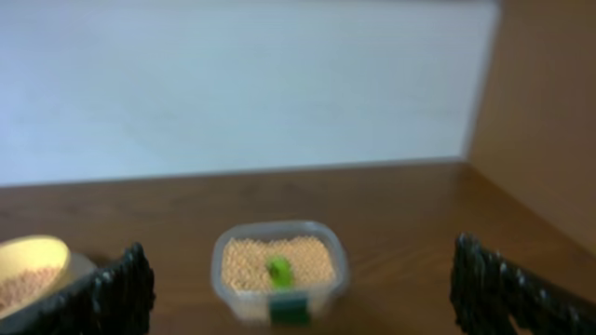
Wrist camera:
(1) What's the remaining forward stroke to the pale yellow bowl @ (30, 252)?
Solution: 22.0 cm
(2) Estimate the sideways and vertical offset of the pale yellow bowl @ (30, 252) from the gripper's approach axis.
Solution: left: 33.1 cm, down: 18.2 cm
